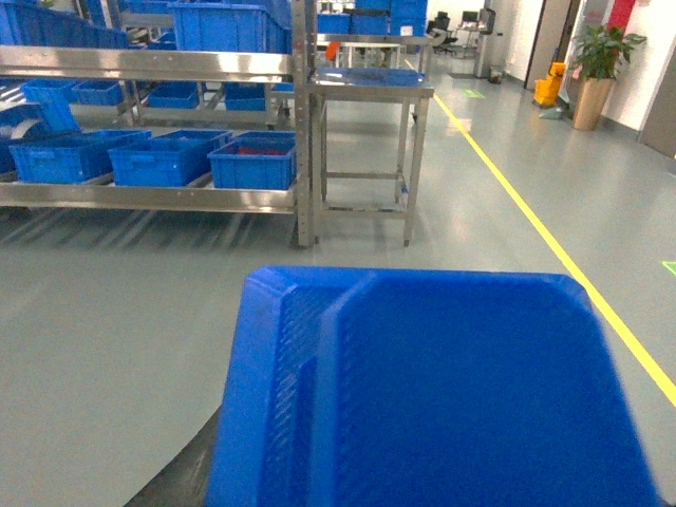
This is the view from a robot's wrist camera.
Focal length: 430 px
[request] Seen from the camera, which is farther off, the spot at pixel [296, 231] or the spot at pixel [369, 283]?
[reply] The spot at pixel [296, 231]
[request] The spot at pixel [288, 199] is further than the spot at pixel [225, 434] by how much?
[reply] About 1.82 m
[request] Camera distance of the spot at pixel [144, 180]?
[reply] About 1.91 m
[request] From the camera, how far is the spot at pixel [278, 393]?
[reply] About 0.07 m
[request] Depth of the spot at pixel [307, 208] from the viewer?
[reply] About 2.06 m
